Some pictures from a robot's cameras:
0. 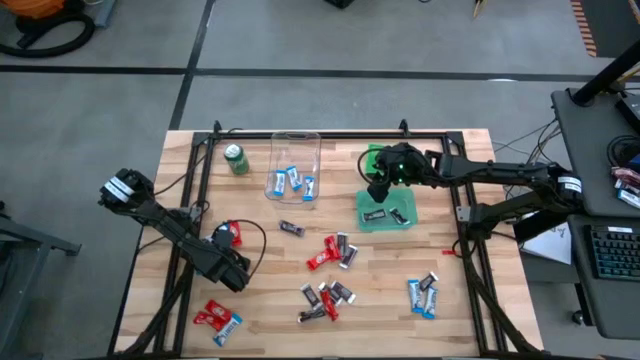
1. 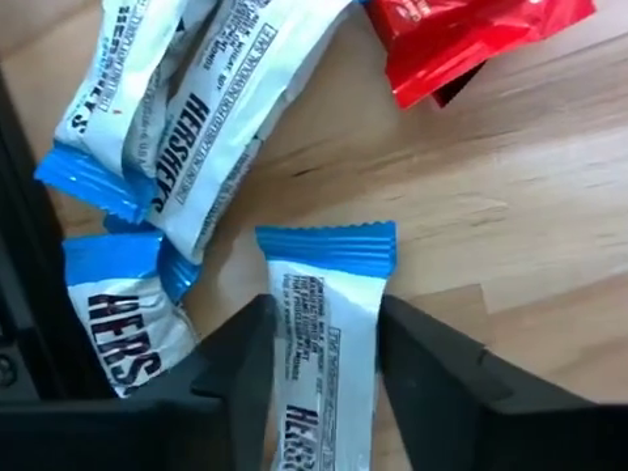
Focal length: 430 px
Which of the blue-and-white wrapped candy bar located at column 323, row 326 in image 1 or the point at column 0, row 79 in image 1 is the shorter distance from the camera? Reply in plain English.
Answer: Going with the blue-and-white wrapped candy bar located at column 323, row 326 in image 1.
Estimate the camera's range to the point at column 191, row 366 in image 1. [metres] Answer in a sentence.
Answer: That's 0.066 m.
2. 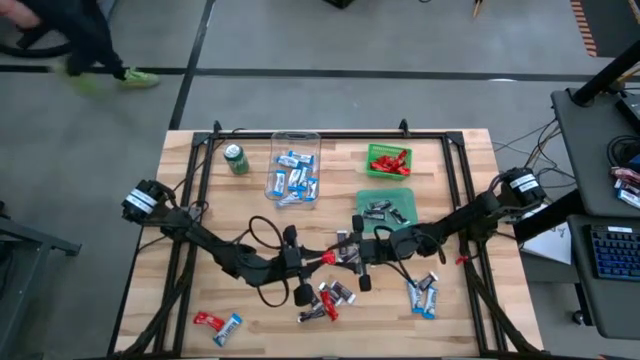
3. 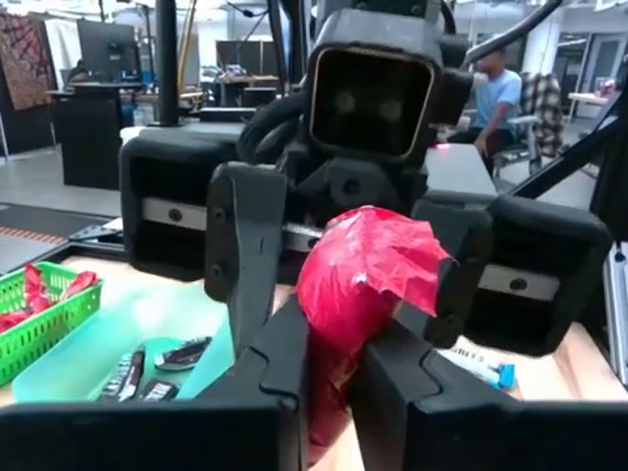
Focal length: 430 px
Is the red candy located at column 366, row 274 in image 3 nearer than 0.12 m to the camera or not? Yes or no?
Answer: Yes
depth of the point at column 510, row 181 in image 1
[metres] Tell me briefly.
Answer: Depth: 0.097 m.
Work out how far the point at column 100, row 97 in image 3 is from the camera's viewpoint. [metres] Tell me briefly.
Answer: 3.629 m.
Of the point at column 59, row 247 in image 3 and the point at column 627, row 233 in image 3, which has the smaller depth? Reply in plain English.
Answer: The point at column 627, row 233 in image 3, by the look of it.
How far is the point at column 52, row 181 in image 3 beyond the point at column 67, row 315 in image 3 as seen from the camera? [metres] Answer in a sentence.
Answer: The point at column 52, row 181 in image 3 is 3.790 m farther back.
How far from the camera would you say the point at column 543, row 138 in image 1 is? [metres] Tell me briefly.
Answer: Estimated at 0.094 m.
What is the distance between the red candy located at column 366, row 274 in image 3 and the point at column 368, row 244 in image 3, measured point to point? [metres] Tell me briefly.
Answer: 0.009 m
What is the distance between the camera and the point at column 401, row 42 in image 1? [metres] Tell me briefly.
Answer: Depth: 0.089 m.
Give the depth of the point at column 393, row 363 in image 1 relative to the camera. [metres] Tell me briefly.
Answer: Close to 0.094 m.
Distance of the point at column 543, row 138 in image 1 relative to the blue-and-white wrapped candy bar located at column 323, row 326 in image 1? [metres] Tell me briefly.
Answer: Around 0.063 m.
